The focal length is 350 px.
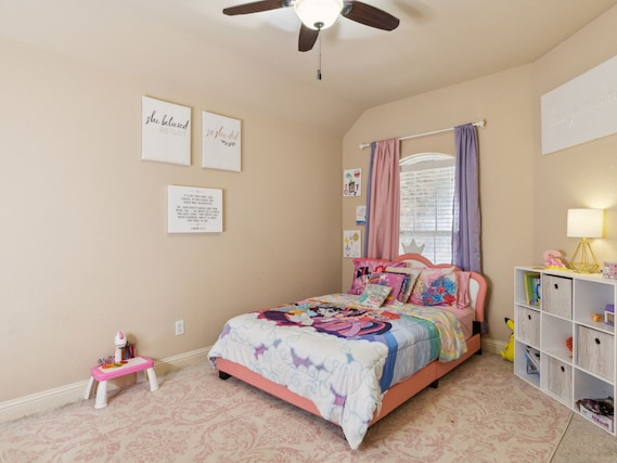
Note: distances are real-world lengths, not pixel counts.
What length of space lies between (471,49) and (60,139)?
334 centimetres

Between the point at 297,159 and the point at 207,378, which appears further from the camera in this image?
the point at 297,159

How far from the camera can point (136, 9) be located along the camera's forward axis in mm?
2472

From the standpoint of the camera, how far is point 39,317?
2476 millimetres

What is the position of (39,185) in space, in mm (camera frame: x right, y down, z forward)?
(-1856, -315, 2472)

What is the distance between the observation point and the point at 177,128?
3.11 m

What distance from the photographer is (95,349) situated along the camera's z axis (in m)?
2.72

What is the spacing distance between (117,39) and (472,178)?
3337mm

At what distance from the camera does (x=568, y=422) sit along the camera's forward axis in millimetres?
2253

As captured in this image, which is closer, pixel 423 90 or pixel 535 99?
pixel 535 99

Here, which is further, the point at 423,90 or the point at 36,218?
the point at 423,90

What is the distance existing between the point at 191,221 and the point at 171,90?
115cm

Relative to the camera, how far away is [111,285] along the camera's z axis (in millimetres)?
2793

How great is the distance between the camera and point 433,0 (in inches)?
94.3

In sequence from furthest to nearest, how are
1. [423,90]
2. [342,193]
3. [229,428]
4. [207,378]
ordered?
[342,193]
[423,90]
[207,378]
[229,428]

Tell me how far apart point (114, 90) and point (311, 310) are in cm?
239

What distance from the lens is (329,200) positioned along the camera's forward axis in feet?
15.2

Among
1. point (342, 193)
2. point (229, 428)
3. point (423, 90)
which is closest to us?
point (229, 428)

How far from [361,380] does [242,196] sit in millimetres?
2252

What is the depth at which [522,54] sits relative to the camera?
10.3ft

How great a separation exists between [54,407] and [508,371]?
3.57 metres

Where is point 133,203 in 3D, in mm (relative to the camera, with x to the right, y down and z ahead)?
(-1420, -230, 2907)

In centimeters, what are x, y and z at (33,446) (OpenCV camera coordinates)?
(-159, 124, 206)
